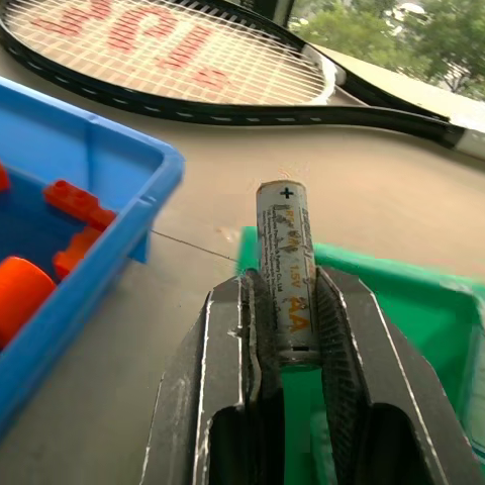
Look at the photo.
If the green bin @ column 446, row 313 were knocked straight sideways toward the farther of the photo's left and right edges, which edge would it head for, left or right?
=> left
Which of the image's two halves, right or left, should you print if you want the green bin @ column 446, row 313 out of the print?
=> left
